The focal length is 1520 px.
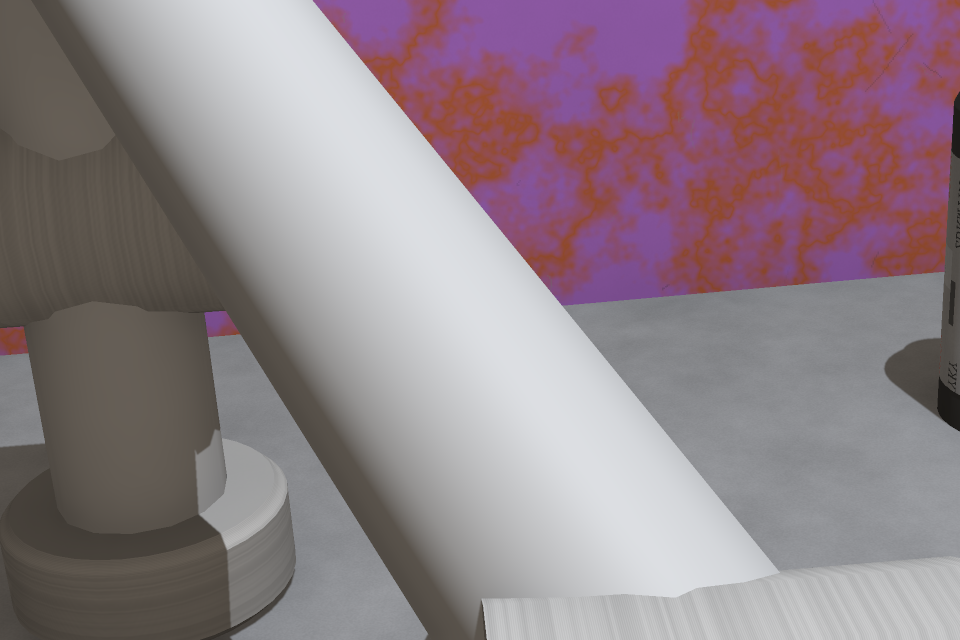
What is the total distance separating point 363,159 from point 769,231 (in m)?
0.463

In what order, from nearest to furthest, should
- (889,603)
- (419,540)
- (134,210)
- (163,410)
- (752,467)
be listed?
(889,603) → (419,540) → (134,210) → (163,410) → (752,467)

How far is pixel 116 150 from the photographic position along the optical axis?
43.2 centimetres

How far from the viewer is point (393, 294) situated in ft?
0.893

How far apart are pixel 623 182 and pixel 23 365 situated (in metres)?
0.292

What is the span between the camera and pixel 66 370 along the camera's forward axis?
0.457 metres

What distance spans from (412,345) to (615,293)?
0.474 m

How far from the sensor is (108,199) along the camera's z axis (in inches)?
16.93

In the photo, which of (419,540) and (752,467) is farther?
(752,467)

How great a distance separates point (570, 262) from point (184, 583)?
0.311 meters

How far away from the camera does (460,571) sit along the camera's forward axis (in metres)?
0.247

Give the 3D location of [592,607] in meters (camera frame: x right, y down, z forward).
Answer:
(0.017, 0.043, 0.229)

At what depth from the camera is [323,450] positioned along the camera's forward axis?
0.281 meters

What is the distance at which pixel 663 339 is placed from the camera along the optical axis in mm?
686

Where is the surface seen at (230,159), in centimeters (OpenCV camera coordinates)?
(-5.0, -3.2, 30.1)

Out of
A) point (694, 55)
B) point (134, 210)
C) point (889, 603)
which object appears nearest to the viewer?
point (889, 603)

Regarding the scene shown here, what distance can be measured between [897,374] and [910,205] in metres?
0.126

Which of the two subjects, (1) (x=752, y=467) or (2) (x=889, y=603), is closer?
(2) (x=889, y=603)

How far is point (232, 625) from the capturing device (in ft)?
1.573

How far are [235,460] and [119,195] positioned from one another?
0.124 meters

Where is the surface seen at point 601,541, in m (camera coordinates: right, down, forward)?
(0.019, 0.035, 0.238)

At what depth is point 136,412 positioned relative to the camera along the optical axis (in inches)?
18.22

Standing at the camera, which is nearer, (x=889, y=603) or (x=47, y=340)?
(x=889, y=603)
